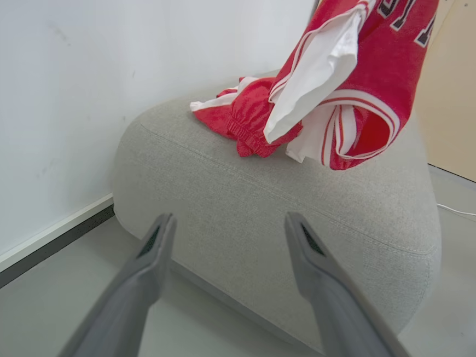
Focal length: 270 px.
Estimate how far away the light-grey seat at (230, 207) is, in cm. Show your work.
True size ≈ 53.1 cm
Edge pixels: (113, 184), (440, 250)
Size in pixels = √((440 - 113)² + (250 - 184)²) = 334 px
Distance from the camera = focal length · true size / size in pixels = 270 · 53.1 / 334 = 42.9 cm
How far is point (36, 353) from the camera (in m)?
0.417
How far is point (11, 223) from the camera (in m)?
0.468
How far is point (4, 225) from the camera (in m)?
0.456
